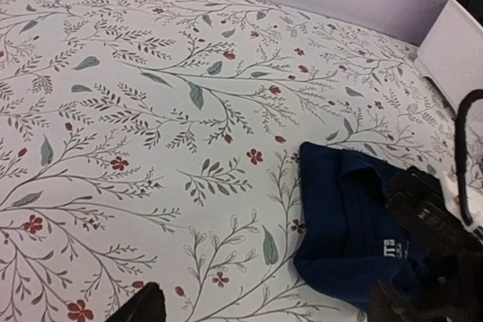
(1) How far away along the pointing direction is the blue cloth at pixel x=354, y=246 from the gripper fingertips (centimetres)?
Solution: 12.9 centimetres.
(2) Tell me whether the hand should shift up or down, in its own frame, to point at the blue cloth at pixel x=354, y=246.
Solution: Move down.
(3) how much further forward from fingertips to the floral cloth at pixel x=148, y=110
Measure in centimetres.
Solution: It's 20.8 centimetres.
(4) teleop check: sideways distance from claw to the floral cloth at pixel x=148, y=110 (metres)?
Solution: Close to 0.115 metres to the left.
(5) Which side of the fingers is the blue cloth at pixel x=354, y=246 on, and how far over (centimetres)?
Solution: 7.8 centimetres to the right, approximately.
